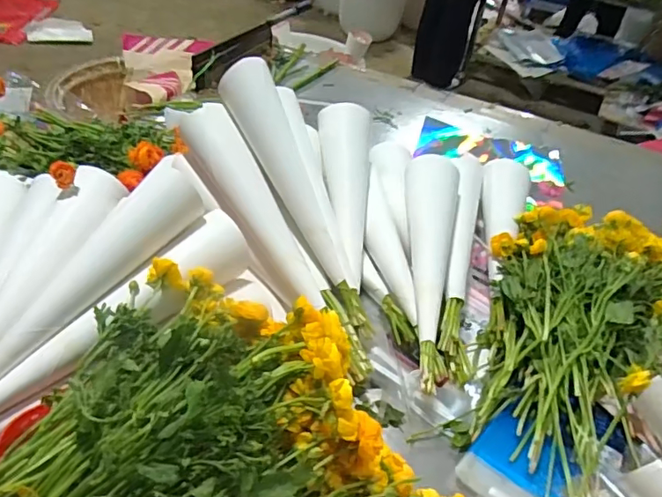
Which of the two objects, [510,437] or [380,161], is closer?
[510,437]

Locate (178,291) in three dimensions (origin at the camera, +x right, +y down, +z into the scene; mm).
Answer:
(-214, 60, 734)

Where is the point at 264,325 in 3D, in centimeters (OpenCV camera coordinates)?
(-8.2, 9.4, 64.7)

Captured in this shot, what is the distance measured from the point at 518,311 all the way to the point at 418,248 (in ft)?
0.618

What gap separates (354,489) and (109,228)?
1.559ft

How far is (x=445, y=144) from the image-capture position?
139.5 cm

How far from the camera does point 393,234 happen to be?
99.1 cm

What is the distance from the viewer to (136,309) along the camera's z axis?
0.696 meters

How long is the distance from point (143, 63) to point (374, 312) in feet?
5.712

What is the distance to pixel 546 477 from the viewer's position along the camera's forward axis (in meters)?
0.726

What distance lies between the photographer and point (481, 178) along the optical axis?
3.939ft

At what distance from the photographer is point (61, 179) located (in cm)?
81.4

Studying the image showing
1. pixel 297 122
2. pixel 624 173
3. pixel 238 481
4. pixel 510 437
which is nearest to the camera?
pixel 238 481

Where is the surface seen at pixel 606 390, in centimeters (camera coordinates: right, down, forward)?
(40.2, 20.8, 81.2)

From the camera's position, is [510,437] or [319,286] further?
[319,286]

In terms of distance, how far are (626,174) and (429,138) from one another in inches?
28.44

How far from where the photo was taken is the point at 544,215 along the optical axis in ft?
3.428

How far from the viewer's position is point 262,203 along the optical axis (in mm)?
884

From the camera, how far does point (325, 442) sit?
1.913ft

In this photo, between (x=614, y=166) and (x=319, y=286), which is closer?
(x=319, y=286)

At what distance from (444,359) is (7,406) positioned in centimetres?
60.6

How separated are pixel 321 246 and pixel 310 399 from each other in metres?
0.331

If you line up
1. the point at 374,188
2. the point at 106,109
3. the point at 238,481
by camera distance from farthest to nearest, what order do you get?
the point at 106,109 → the point at 374,188 → the point at 238,481
